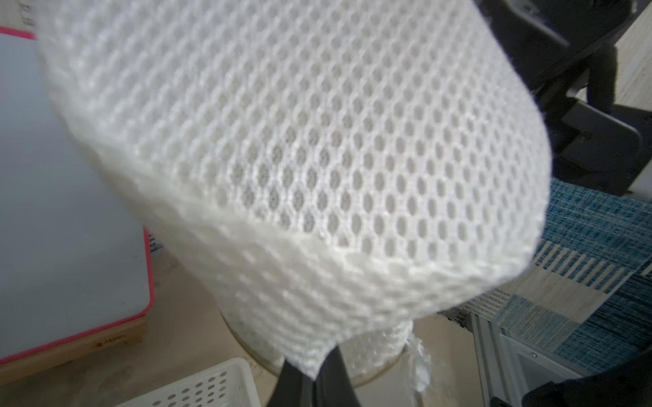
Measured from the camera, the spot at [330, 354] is 71 millimeters away.
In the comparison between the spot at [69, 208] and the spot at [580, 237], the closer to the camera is the spot at [69, 208].
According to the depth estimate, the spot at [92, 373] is 320 millimeters from the camera.
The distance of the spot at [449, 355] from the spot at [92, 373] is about 618 millimeters.
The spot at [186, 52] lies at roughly 51 millimeters from the camera.
